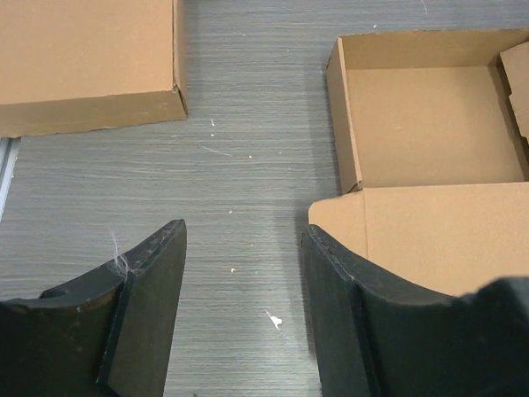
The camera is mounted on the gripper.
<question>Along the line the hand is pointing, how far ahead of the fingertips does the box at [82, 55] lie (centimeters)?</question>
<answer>29.1</answer>
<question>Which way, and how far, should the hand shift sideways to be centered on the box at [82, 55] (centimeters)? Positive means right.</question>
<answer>-19.0</answer>
